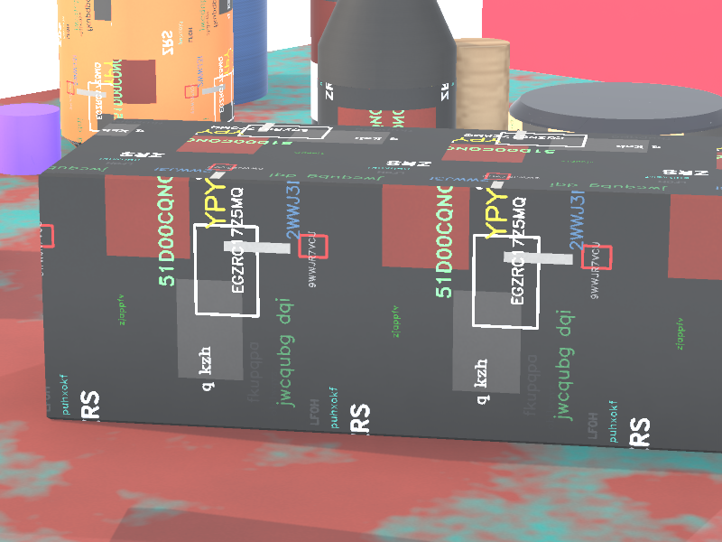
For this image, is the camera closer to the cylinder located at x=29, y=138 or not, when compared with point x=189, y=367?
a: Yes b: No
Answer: b
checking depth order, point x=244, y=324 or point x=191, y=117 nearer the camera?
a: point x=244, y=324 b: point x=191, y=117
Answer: a
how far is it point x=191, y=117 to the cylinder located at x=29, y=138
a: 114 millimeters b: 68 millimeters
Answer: b
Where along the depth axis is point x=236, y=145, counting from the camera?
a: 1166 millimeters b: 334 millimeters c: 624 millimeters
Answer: c
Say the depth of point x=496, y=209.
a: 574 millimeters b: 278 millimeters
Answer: a
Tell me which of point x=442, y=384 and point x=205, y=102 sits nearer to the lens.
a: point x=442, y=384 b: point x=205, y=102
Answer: a
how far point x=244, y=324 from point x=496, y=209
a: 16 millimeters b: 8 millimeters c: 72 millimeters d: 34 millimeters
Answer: c
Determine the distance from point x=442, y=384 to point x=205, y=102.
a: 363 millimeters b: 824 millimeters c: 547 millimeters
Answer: a
